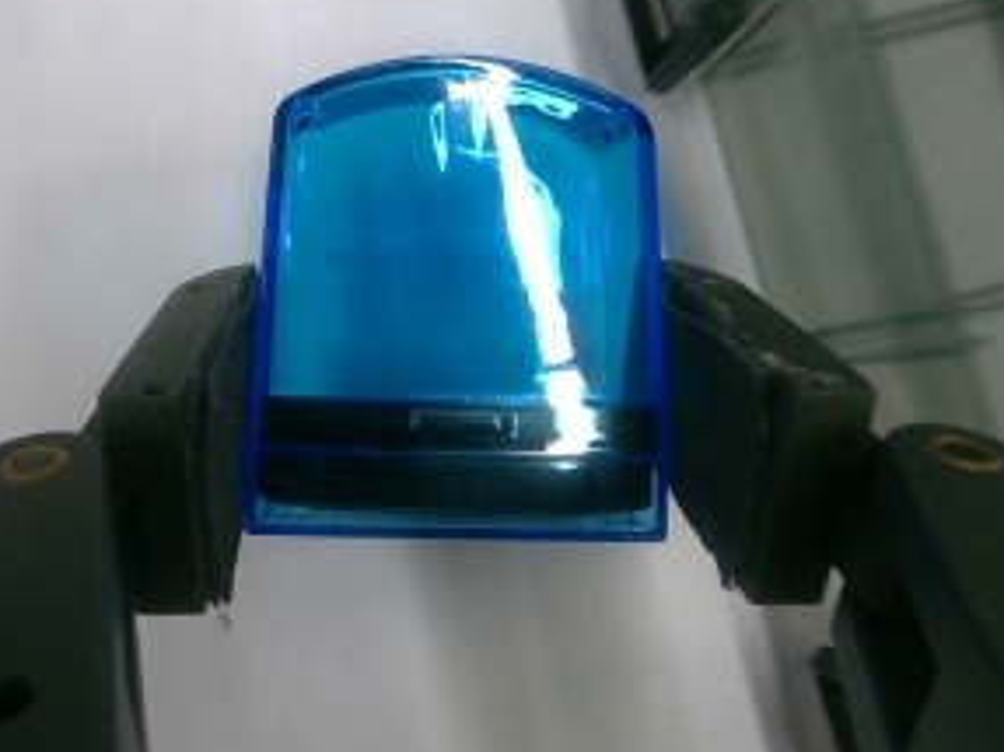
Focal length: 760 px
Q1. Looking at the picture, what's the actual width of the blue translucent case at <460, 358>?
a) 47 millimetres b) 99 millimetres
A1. a)

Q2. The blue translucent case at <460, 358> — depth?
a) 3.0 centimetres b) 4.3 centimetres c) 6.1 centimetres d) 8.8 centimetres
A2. d)

